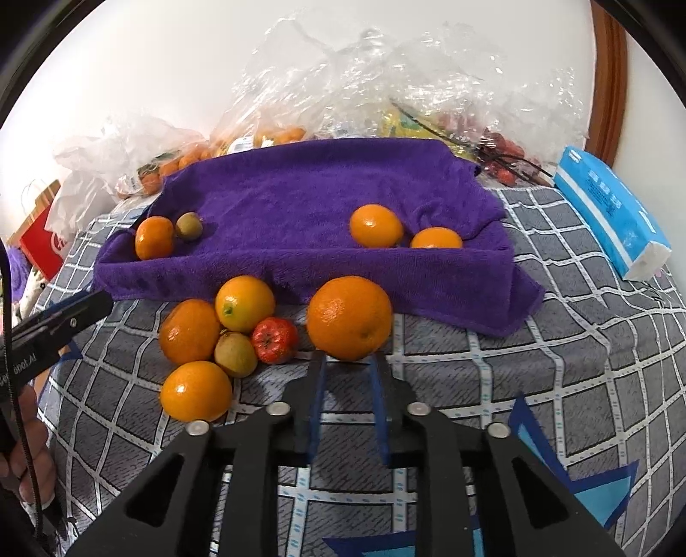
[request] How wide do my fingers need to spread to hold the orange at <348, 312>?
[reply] 3.9 cm
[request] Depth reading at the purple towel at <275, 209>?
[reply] 23.1 cm
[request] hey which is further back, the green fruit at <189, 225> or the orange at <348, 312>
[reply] the green fruit
